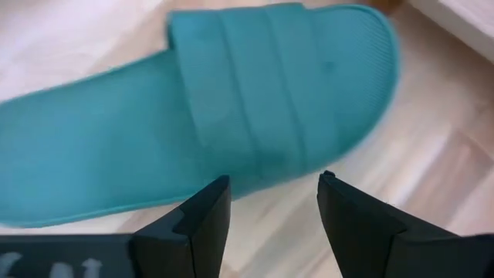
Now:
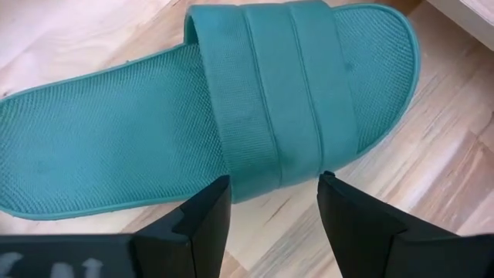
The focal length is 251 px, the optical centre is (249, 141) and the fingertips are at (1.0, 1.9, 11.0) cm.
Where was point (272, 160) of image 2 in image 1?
[252, 160]
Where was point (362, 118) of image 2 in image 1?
[343, 117]
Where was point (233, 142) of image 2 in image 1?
[211, 142]
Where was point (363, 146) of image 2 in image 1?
[346, 145]
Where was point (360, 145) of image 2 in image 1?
[342, 144]
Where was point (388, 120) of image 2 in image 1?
[370, 119]
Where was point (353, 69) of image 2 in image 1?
[333, 69]
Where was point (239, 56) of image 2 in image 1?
[216, 59]
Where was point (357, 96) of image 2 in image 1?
[338, 94]
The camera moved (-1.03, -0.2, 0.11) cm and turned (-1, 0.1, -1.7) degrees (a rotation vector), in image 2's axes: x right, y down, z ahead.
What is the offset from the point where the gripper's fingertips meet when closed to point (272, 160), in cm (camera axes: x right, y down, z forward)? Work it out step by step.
Match in image 1: (252, 160)
Lens distortion: small
Without the rotation = (252, 160) rotated by (1, -0.1, 1.7) degrees = (251, 156)
Disparity in x = 251 - 272 = -21 px
Pixels from centre = 251 - 249 = 2 px
Depth = (focal length × move right - pixels from centre × move ahead) / disparity = (251 × (-1.03) - 2 × 0.11) / (-21) = (-258.53 - 0.22) / (-21) = -258.75 / (-21) = 12.3 cm
Right of the camera = (x - centre x) × depth / focal length = (272 - 249) × 12.3 / 251 = 1.1 cm
Down from the camera = (y - centre y) × depth / focal length = (160 - 141) × 12.3 / 251 = 0.9 cm
From the fingertips = (right, down, depth) - fingertips = (1.1, 0.9, 12.3) - (1.0, 1.9, 11.0) = (0.1, -1.0, 1.3) cm
Between the fingers? no
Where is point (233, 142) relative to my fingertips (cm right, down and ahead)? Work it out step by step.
Match in image 1: (211, 142)
Lens distortion: small
Without the rotation = (211, 142) rotated by (1, -0.1, 1.7) degrees = (211, 136)
Disparity in x = 211 - 233 = -22 px
Pixels from centre = 211 - 249 = -38 px
Depth = (focal length × move right - pixels from centre × move ahead) / disparity = (251 × (-1.03) - (-38) × 0.11) / (-22) = (-258.53 - (-4.18)) / (-22) = -254.35 / (-22) = 11.6 cm
Right of the camera = (x - centre x) × depth / focal length = (233 - 249) × 11.6 / 251 = -0.7 cm
Down from the camera = (y - centre y) × depth / focal length = (142 - 141) × 11.6 / 251 = 0.0 cm
From the fingertips = (right, down, depth) - fingertips = (-0.7, 0.0, 11.6) - (1.0, 1.9, 11.0) = (-1.7, -1.9, 0.6) cm
Between the fingers? maybe
